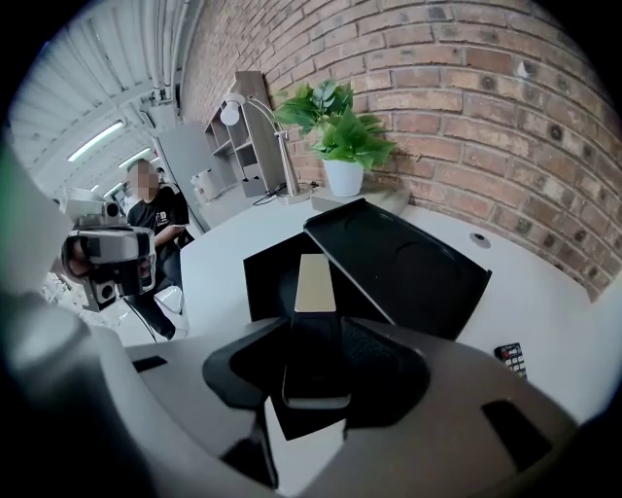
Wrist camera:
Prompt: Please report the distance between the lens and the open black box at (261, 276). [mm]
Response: 249 mm

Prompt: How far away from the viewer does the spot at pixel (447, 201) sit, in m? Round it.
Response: 0.31 m

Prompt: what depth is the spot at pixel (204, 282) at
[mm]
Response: 286 mm

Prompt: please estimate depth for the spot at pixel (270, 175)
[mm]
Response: 653 mm

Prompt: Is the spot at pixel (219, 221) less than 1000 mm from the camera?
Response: yes

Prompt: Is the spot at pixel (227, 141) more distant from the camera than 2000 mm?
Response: no

